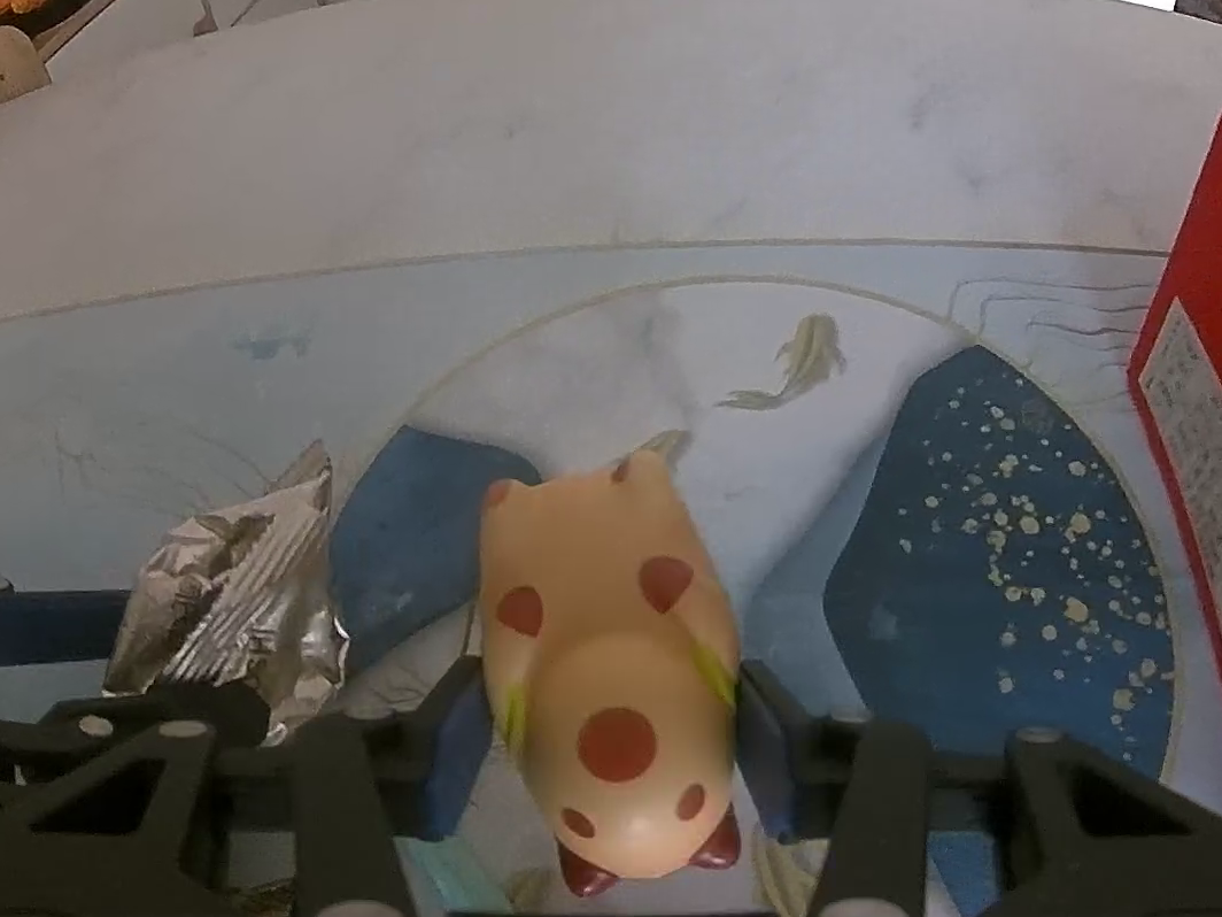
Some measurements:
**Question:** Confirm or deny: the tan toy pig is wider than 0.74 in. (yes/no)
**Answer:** Yes.

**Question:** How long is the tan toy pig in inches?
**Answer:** 2.6 in.

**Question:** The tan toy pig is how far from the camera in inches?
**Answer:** 5.1 in.

